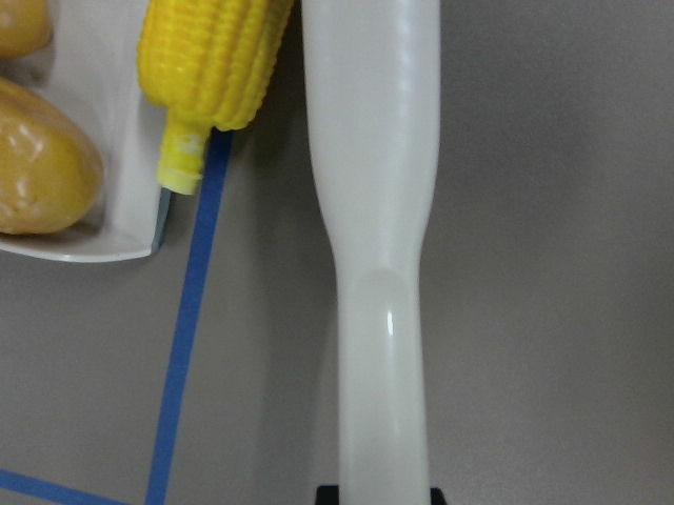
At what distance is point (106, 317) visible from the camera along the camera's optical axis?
0.774 ft

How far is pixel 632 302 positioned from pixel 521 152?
0.08 meters

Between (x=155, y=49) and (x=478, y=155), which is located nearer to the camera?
(x=155, y=49)

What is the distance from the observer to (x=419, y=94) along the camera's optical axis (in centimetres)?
13.2

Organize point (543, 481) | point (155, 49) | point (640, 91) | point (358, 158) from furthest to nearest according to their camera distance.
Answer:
1. point (543, 481)
2. point (640, 91)
3. point (155, 49)
4. point (358, 158)

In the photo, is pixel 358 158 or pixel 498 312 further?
pixel 498 312

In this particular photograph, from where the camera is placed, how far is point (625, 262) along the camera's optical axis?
0.21 meters

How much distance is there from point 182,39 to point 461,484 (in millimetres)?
224

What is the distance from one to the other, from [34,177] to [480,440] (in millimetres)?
216

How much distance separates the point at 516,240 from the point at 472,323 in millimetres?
42

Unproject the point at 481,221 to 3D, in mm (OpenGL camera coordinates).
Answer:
(63, 13, -214)

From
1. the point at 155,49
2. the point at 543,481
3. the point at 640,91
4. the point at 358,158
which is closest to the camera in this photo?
the point at 358,158

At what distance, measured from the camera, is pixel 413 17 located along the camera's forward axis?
130mm

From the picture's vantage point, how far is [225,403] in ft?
0.77

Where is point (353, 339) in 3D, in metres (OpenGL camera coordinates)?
(0.004, -0.023, -0.128)

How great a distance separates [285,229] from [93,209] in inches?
3.57

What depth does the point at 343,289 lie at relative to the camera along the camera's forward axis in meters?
0.13

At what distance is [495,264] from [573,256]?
3.3 cm

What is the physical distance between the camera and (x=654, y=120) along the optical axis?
0.20m

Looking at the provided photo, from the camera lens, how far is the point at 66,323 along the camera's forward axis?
23.8 cm

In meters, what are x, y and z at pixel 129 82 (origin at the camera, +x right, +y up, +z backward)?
(-0.094, 0.076, -0.220)

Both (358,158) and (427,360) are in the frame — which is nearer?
(358,158)

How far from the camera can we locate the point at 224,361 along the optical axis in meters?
0.23
